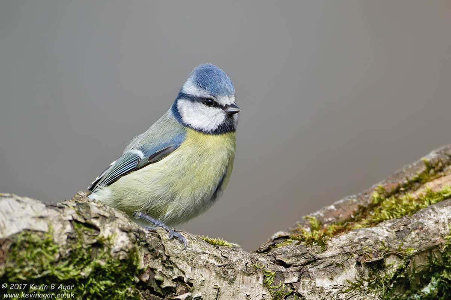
- Who is nearer to the camera, point 401,234 or point 201,86?
- Should be point 401,234.
- distance from camera to the bird at 177,156? A rough figure will do.
- Approximately 19 cm.
- Pick the nearer of point 165,204 and point 104,219.
- I'd say point 104,219.
- how far is it point 104,219 to the bird at 177,156
A rough figure will do.
- Close to 6 cm.
- Could you tell me how far apart point 165,204 and point 201,86 really are? A rough figure will do.
- Roughly 5 cm in a straight line.
